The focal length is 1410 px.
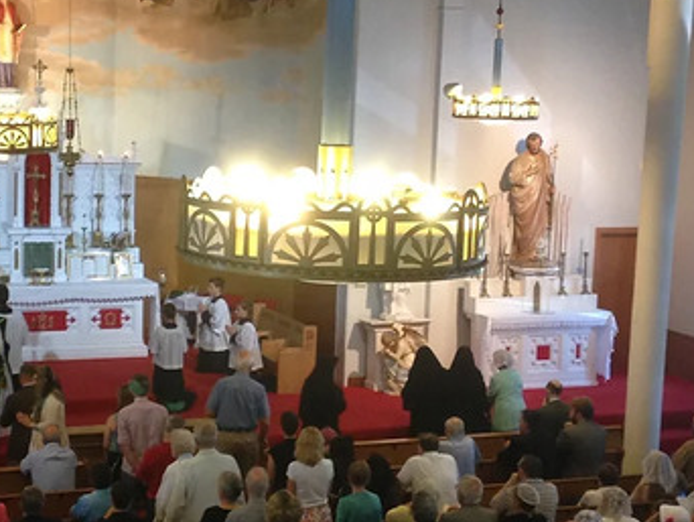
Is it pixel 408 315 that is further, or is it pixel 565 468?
pixel 408 315

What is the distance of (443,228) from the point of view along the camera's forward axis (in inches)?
180

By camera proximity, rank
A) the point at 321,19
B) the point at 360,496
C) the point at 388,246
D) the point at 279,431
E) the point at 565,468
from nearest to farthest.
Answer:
1. the point at 388,246
2. the point at 360,496
3. the point at 565,468
4. the point at 279,431
5. the point at 321,19

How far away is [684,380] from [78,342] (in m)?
8.06

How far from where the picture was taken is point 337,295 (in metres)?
17.3

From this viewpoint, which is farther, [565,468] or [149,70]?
[149,70]

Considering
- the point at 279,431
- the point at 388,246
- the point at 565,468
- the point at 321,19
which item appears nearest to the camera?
the point at 388,246

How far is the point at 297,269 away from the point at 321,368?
828 centimetres

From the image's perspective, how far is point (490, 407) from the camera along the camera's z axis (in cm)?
1370

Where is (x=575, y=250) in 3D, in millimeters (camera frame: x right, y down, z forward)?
(3004, -131, 18766)

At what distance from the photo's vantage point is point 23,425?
1192 cm

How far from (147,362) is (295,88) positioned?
4.50m

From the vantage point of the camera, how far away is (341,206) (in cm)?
441

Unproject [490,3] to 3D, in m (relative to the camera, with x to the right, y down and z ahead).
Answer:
(1.77, -3.20, 17.69)

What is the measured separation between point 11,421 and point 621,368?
30.8ft

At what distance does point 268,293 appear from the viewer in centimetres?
1984

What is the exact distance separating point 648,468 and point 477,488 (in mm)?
1923

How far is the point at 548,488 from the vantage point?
31.0 ft

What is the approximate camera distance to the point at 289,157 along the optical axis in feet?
64.4

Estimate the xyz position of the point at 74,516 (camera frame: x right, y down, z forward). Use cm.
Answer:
(-183, 171, 930)

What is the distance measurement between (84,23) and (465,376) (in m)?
9.18

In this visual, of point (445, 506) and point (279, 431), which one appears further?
point (279, 431)

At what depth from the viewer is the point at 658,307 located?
13.3 meters
